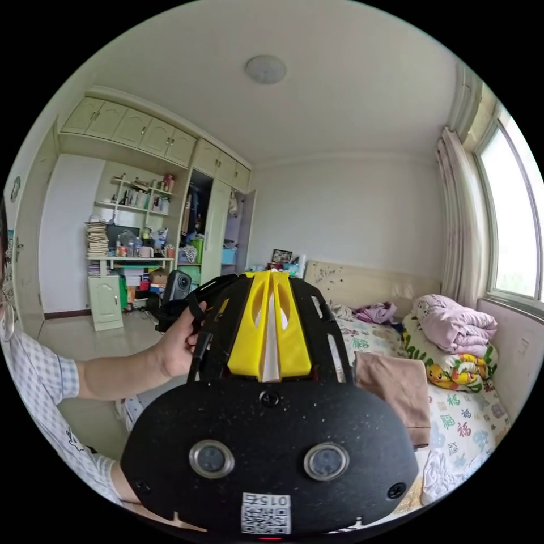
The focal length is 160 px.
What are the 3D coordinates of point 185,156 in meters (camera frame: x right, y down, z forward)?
(-1.272, -1.745, 1.784)

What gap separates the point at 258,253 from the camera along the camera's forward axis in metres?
2.897

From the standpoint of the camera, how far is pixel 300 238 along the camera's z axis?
251.9 cm

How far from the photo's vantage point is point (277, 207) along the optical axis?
271.8cm

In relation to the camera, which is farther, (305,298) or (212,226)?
(212,226)

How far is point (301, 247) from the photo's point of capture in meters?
2.506

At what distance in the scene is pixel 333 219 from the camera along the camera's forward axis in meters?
2.250

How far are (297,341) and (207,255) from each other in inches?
105.32

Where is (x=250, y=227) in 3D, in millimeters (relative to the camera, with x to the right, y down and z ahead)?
(-378, -885, 2974)

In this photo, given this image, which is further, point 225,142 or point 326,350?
point 225,142

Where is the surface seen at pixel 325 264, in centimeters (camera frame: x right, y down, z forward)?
(82.4, -12.9, 229.1)

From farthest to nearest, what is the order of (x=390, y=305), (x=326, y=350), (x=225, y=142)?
(x=225, y=142), (x=390, y=305), (x=326, y=350)

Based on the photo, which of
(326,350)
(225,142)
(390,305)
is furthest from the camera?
(225,142)

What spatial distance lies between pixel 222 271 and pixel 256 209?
1393mm

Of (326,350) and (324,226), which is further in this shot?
(324,226)

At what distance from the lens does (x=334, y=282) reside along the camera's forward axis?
7.126 feet

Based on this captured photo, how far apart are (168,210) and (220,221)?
91.7 centimetres

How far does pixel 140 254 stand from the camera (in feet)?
5.376

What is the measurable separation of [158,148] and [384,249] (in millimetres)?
3409

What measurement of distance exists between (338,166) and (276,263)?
6.383ft

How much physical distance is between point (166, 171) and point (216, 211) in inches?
43.29

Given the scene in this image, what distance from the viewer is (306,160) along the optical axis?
2403 mm

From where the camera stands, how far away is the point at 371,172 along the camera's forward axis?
187.4 cm
